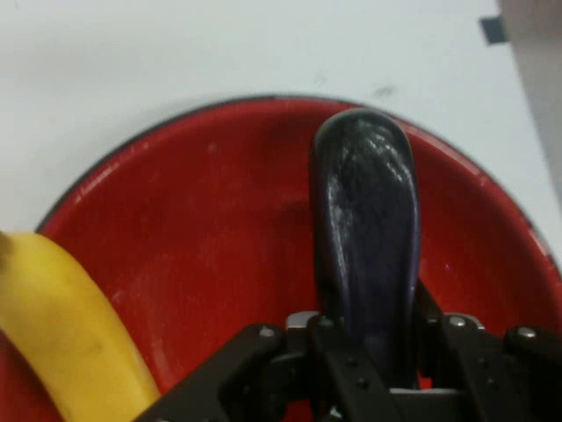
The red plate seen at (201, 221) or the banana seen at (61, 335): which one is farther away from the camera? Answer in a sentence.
Between the red plate seen at (201, 221) and the banana seen at (61, 335), the greater distance from the camera belongs to the red plate.
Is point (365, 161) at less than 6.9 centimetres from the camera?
No.
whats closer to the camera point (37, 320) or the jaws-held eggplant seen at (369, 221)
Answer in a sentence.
Of point (37, 320) and the jaws-held eggplant seen at (369, 221), nearest the camera position is the jaws-held eggplant seen at (369, 221).
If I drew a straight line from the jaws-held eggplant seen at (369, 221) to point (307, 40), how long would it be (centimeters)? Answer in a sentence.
A string stretched from the jaws-held eggplant seen at (369, 221) to point (307, 40) would measure 16.5 centimetres.
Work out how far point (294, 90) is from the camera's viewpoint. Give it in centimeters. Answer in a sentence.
The camera is separated from point (294, 90) by 28.4 centimetres.
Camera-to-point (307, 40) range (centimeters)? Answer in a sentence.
The z-distance from the camera to point (307, 40) is 29.2 centimetres.
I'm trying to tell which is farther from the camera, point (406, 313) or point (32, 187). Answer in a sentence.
Of point (406, 313) and point (32, 187), the one sitting further away is point (32, 187).
